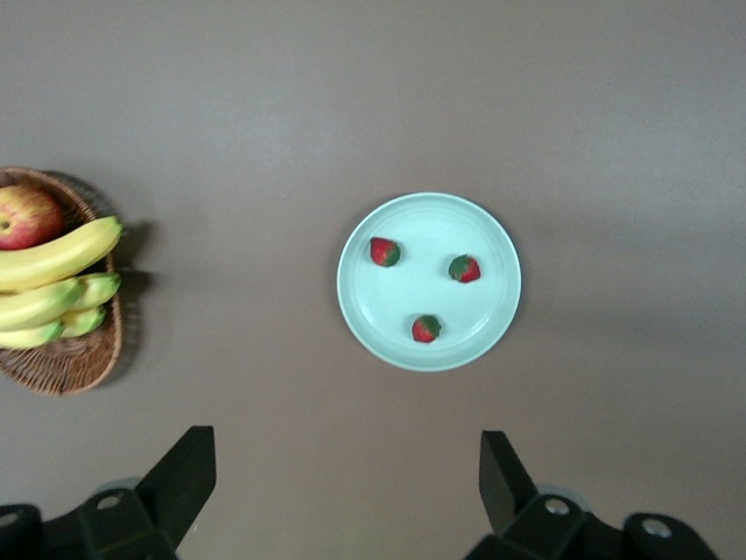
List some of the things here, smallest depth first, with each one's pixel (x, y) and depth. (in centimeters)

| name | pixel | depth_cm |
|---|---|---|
| yellow banana | [35, 307] | 46.4 |
| yellow banana | [67, 256] | 46.9 |
| red apple | [29, 217] | 47.6 |
| red strawberry | [384, 252] | 48.2 |
| red strawberry | [464, 268] | 49.0 |
| yellow banana | [39, 336] | 49.1 |
| yellow banana | [98, 287] | 49.2 |
| red strawberry | [426, 329] | 50.2 |
| yellow banana | [76, 323] | 51.2 |
| turquoise plate | [379, 305] | 52.6 |
| brown wicker basket | [71, 365] | 57.7 |

